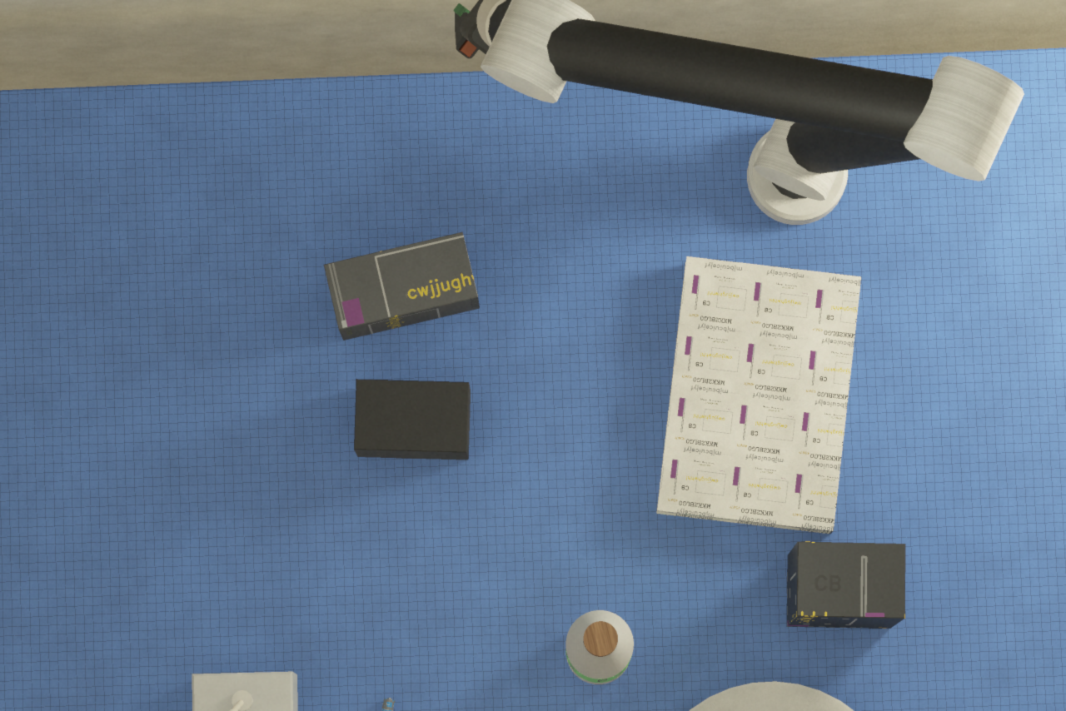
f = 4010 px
Measured from the camera, the book near (759,395) is 12ft away.
